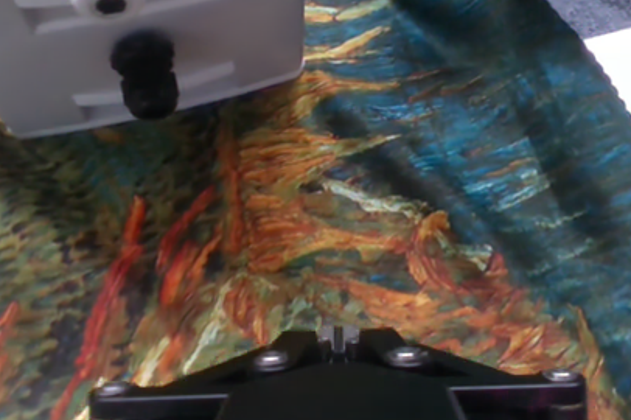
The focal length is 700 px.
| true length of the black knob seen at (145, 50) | 4.0 cm |
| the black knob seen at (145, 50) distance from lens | 32.7 cm |
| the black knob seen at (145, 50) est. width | 2.2 cm |
